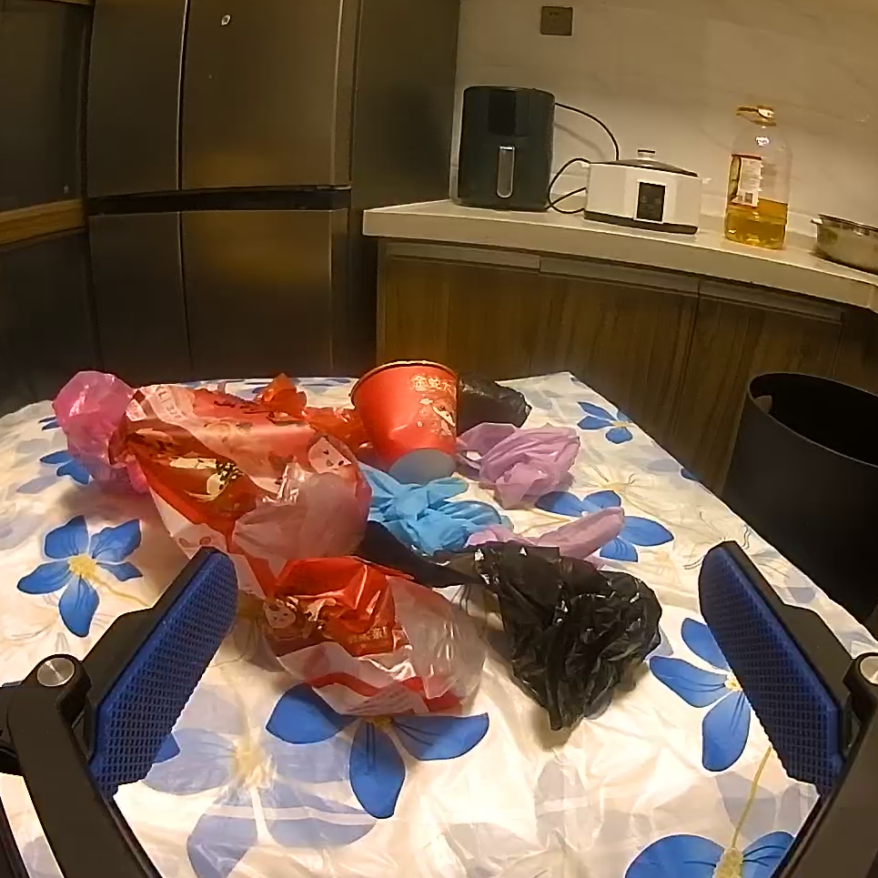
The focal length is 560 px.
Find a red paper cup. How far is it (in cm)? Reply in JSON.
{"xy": [409, 418], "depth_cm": 40.1}
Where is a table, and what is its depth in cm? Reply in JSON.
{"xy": [469, 850], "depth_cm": 17.8}
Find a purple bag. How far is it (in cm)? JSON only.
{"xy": [523, 454], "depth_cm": 40.8}
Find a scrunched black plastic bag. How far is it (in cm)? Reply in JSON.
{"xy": [573, 627], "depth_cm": 23.4}
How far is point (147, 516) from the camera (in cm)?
34.5
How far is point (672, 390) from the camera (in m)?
1.003
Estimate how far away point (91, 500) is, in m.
0.345
